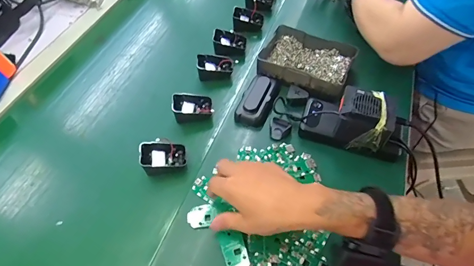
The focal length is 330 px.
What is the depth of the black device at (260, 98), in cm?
56.2
